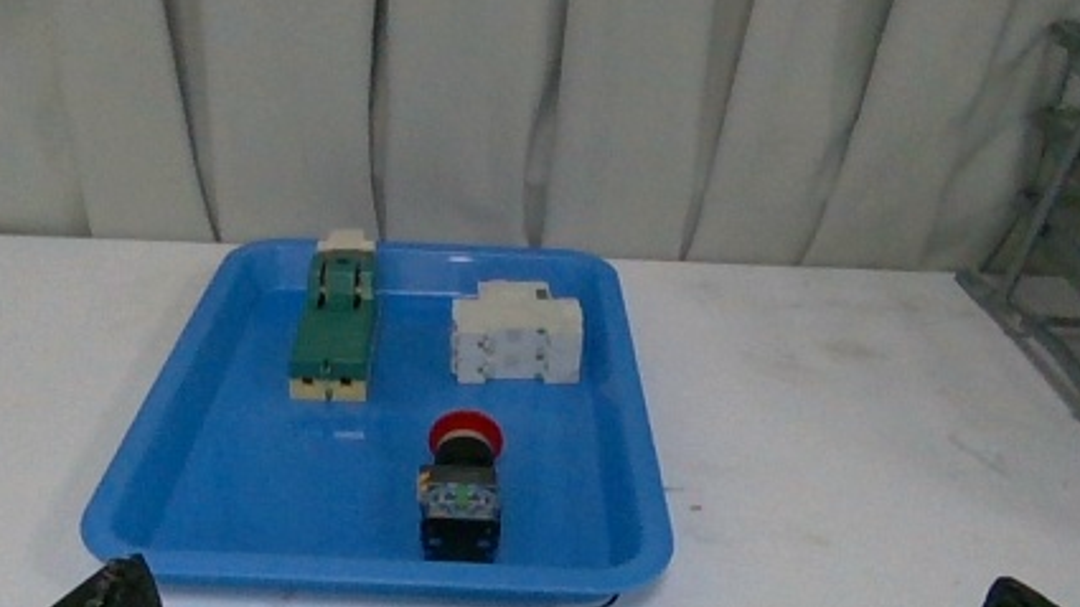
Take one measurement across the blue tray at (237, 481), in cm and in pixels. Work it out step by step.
Real span ≈ 26.1 cm
Edges: (140, 410), (648, 430)
Span in pixels = sqrt((648 - 140)^2 + (430 - 410)^2) = 508 px
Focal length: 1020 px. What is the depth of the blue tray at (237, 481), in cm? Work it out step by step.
Depth = focal length * real span / span in pixels = 1020 * 26.1 / 508 = 52.4 cm
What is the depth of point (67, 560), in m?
0.471
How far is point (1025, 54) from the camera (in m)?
0.645
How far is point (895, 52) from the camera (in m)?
0.639
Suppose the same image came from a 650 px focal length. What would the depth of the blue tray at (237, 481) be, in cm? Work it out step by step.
Depth = focal length * real span / span in pixels = 650 * 26.1 / 508 = 33.4 cm
